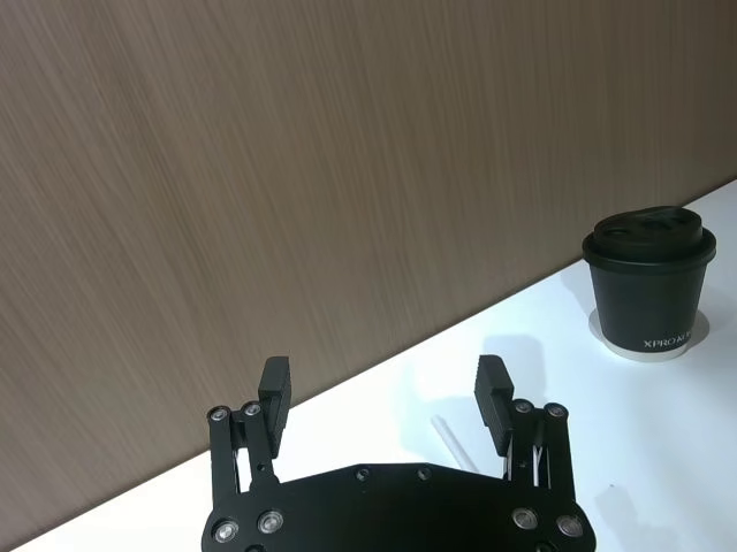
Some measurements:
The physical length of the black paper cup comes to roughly 0.121 m.
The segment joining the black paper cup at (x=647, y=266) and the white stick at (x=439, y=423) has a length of 0.194 m.
